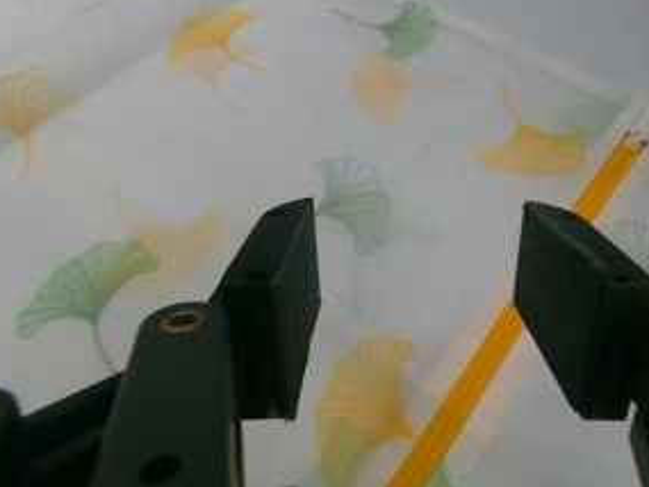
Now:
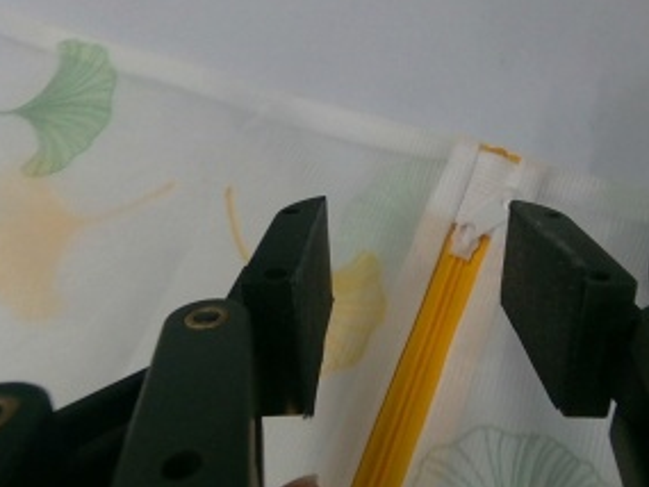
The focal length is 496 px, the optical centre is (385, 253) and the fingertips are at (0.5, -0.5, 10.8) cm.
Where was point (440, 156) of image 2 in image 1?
[624, 100]
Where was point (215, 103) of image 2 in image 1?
[494, 49]
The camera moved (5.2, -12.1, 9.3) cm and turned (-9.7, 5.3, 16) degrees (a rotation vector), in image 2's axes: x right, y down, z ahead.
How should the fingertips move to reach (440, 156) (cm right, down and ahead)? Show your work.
In image 1: (624, 100)
Lens distortion: small
With the camera's turn undone = (624, 100) rotated by (9.7, -5.3, -16) degrees = (522, -48)
Disparity in y = -48 - 156 = -204 px
Pixels from centre = -48 - 253 = -301 px
Depth = (focal length * move down - pixels from centre * move ahead) / disparity = (496 * (-12.1) - (-301) * 9.3) / (-204) = (-6001.6 - (-2799.3)) / (-204) = -3202.3 / (-204) = 15.7 cm
Right of the camera = (x - centre x) * depth / focal length = (440 - 385) * 15.7 / 496 = 1.7 cm
Down from the camera = (y - centre y) * depth / focal length = (156 - 253) * 15.7 / 496 = -3.1 cm
Offset = (right, down, depth) - fingertips = (1.7, -3.1, 15.7) - (0.5, -0.5, 10.8) = (1.2, -2.6, 4.9) cm
Between the fingers? no
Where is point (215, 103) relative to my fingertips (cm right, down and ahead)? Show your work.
In image 1: (494, 49)
Lens distortion: small
With the camera's turn undone = (494, 49) rotated by (9.7, -5.3, -16) degrees = (378, -72)
Disparity in y = -72 - 103 = -175 px
Pixels from centre = -72 - 253 = -325 px
Depth = (focal length * move down - pixels from centre * move ahead) / disparity = (496 * (-12.1) - (-325) * 9.3) / (-175) = (-6001.6 - (-3022.5)) / (-175) = -2979.1 / (-175) = 17.0 cm
Right of the camera = (x - centre x) * depth / focal length = (215 - 385) * 17.0 / 496 = -5.8 cm
Down from the camera = (y - centre y) * depth / focal length = (103 - 253) * 17.0 / 496 = -5.1 cm
Offset = (right, down, depth) - fingertips = (-5.8, -5.1, 17.0) - (0.5, -0.5, 10.8) = (-6.3, -4.6, 6.2) cm
Between the fingers? no
